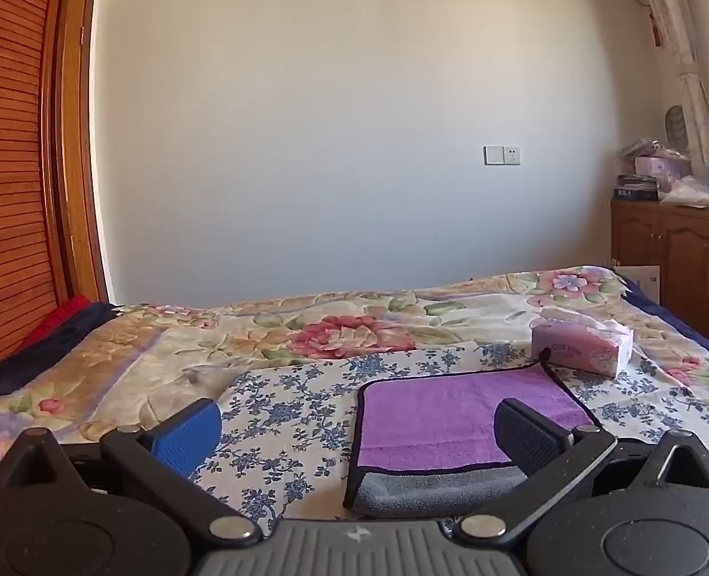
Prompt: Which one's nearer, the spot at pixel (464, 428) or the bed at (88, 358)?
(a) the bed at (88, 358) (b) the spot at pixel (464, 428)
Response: b

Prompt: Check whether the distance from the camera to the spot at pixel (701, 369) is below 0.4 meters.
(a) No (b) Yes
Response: a

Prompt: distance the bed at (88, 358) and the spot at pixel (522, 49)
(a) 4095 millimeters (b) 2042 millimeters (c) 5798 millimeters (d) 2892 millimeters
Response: b

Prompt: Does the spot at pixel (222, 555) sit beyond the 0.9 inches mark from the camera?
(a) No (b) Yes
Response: b

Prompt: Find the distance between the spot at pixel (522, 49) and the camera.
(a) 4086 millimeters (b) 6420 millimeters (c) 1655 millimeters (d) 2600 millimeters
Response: c

